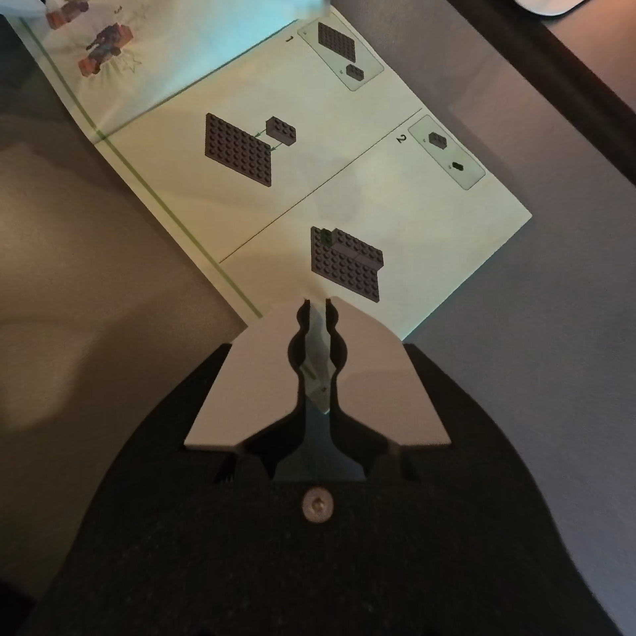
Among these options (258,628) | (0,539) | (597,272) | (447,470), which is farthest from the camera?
(597,272)

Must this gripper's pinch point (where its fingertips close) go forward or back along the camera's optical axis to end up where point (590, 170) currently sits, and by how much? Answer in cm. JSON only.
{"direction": "forward", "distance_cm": 3.6}

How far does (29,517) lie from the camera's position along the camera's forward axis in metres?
0.12

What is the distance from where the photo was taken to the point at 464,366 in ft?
0.50

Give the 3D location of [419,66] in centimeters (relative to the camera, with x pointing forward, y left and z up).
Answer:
(18.3, -7.0, 17.3)

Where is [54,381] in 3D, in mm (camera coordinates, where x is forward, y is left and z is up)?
(134, 132, -32)

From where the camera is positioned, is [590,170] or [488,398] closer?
[488,398]

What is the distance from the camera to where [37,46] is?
16.3 cm

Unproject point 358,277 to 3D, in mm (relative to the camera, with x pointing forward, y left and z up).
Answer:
(153, -23, 23)

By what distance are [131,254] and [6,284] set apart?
0.206 ft

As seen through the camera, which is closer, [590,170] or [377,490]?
[377,490]

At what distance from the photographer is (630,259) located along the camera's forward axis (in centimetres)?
17.1

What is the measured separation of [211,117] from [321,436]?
0.637ft

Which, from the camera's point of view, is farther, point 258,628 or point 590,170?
point 590,170

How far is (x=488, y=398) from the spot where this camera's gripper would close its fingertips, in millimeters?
110

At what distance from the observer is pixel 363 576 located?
0.04m

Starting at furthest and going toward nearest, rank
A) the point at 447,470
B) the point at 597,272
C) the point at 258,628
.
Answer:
the point at 597,272, the point at 447,470, the point at 258,628

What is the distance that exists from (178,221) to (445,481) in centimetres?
16.6

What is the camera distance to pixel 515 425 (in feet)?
0.49

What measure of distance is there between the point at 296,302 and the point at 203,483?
77mm

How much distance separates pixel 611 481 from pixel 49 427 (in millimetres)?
296

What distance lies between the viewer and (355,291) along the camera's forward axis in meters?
0.15

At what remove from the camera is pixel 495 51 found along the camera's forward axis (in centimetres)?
19.1

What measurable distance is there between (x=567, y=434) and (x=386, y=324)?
0.12 meters

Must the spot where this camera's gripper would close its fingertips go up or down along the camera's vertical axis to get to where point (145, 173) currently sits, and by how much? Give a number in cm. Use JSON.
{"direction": "up", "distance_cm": 7.4}

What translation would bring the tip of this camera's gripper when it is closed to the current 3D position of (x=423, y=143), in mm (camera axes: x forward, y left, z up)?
(27, -67, 103)

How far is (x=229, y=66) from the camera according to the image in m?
0.17
